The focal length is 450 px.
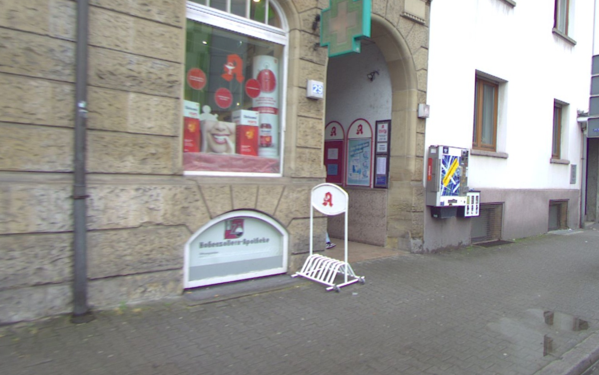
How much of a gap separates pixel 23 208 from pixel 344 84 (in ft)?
20.6

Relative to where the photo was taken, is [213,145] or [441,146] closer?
[213,145]

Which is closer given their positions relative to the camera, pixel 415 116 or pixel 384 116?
pixel 415 116

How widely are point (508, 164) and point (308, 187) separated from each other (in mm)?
5959

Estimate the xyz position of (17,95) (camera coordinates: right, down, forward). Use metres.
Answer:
(-2.43, -0.77, 4.02)

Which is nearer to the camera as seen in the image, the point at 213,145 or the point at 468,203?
the point at 213,145

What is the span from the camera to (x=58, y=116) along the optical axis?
13.9 feet

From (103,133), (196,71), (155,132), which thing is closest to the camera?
(103,133)

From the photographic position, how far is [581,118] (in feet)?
41.1

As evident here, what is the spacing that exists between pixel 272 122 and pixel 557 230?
9.09 metres

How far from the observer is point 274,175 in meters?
6.08

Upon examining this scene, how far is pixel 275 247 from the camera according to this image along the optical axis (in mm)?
6027

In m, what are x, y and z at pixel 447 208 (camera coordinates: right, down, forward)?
(2.64, 0.36, 7.83)

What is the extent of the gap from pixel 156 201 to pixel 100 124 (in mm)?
911

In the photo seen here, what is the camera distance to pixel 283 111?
609 centimetres

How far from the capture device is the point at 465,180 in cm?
804

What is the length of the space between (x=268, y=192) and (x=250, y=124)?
92 cm

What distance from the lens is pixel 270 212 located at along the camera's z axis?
226 inches

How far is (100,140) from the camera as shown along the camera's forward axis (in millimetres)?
4477

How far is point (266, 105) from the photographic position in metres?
6.14

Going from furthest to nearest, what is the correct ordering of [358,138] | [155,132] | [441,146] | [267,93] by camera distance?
[358,138]
[441,146]
[267,93]
[155,132]

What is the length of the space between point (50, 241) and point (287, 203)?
269 centimetres

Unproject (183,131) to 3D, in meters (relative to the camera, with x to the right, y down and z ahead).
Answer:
(-1.26, -0.59, 5.02)
